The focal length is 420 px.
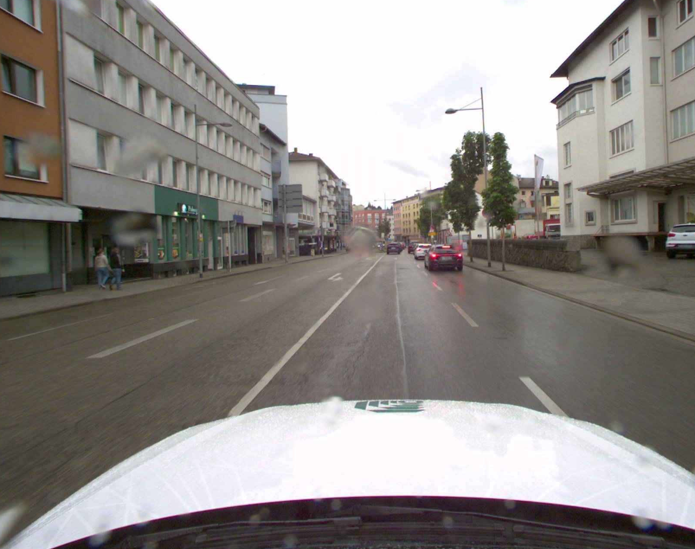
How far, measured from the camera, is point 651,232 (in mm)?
27907

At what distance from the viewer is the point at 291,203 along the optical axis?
4349cm

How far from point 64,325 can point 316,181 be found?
62640 mm

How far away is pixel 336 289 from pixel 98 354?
28.7ft

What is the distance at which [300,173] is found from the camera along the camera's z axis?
70.6 meters

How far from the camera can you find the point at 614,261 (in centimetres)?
1814

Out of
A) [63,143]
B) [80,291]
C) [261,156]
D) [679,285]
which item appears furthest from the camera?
[261,156]

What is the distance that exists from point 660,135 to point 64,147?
35.2m

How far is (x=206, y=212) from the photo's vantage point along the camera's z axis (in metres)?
29.2

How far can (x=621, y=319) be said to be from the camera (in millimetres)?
7876

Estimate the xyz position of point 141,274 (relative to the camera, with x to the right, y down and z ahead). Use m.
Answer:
(-10.81, -0.08, 23.40)

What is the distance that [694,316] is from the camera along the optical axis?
25.0ft

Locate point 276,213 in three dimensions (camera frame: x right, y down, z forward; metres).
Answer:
(-7.93, -7.05, 48.60)

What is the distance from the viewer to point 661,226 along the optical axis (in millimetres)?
27883

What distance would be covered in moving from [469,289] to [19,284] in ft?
50.6

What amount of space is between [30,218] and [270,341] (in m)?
12.3

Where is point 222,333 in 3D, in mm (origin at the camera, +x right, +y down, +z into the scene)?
(-2183, 1006, 7777)

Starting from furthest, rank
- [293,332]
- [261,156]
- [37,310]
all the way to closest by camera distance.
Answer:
[261,156] → [37,310] → [293,332]

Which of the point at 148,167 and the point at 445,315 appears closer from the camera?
the point at 445,315

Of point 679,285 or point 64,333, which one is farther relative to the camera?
point 679,285

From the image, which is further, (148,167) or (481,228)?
(481,228)

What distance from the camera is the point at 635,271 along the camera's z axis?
14.2m

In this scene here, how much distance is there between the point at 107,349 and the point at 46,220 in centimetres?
1112
